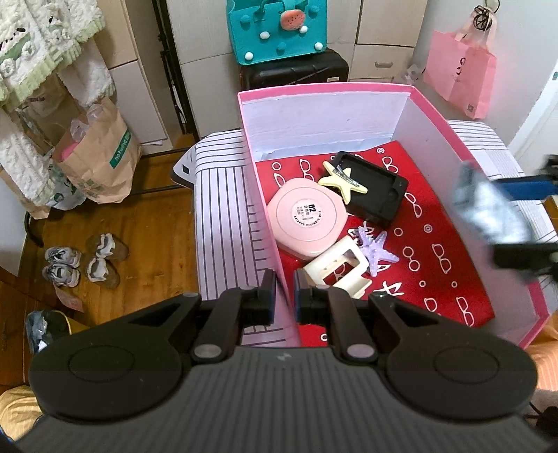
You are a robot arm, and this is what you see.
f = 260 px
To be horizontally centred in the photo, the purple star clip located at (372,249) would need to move left.
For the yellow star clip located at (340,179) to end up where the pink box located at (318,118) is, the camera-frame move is 1.9 cm left, 7.1 cm up and 1.2 cm forward.
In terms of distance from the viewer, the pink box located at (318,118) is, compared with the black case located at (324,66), closer.
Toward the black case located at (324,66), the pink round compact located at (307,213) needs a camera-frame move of 11.5 cm right, 48.9 cm up and 50.6 cm forward.
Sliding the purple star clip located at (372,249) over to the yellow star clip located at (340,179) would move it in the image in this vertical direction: up.
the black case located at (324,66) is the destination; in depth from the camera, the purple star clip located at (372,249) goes farther
